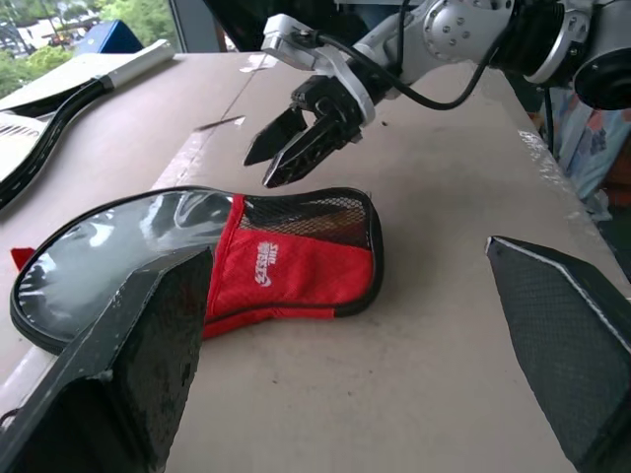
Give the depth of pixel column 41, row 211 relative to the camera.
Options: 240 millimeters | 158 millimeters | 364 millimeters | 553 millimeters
364 millimeters

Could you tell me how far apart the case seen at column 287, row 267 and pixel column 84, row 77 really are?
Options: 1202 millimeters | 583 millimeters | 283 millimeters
583 millimeters

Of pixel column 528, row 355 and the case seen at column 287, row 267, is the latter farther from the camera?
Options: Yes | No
Yes

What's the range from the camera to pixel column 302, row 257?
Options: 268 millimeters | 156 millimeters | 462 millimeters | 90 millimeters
268 millimeters

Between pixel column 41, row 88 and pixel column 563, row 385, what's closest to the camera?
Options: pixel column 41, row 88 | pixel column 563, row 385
pixel column 563, row 385

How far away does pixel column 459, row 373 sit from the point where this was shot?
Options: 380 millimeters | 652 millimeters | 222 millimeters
222 millimeters

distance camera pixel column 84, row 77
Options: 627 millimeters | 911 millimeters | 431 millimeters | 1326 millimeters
627 millimeters

